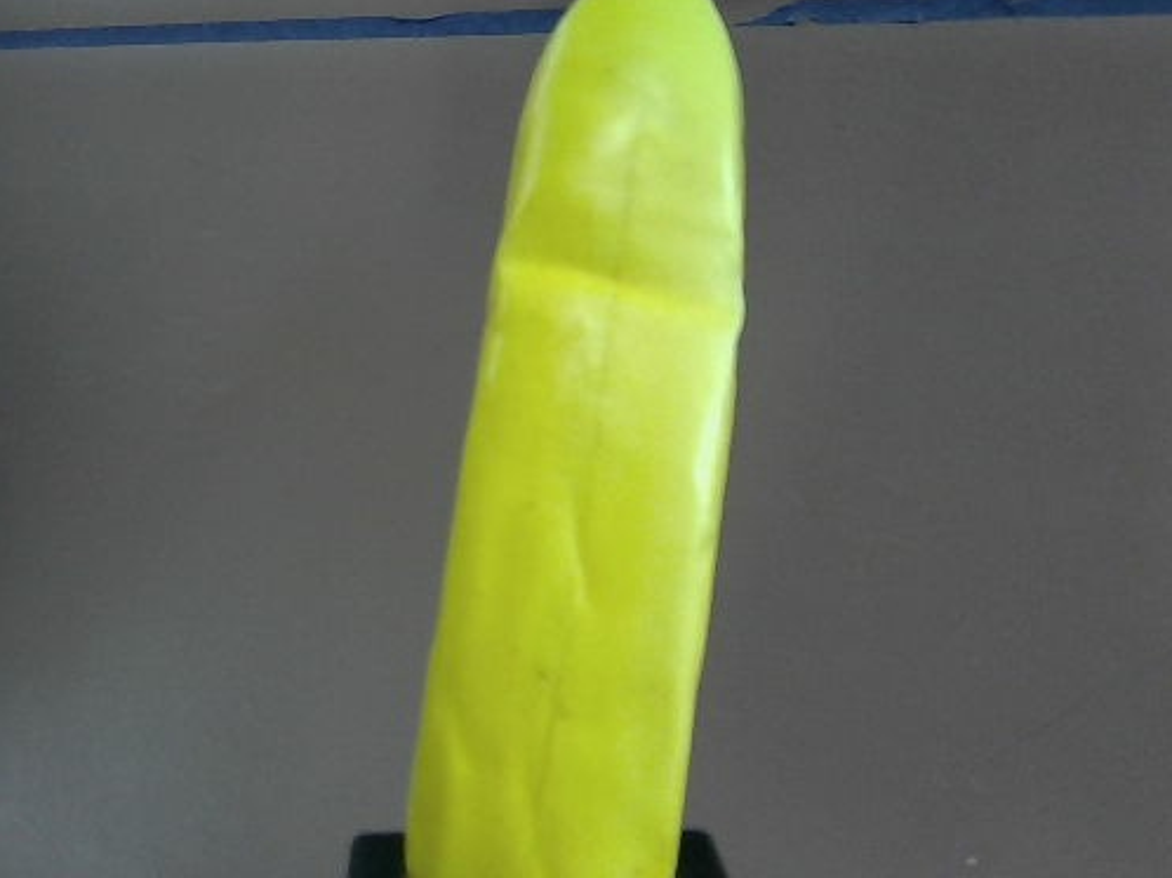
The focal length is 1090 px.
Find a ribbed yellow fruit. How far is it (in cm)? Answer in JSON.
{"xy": [551, 766], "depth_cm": 11.9}
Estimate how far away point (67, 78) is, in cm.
56.9
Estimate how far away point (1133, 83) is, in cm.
34.2
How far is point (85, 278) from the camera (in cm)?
55.2
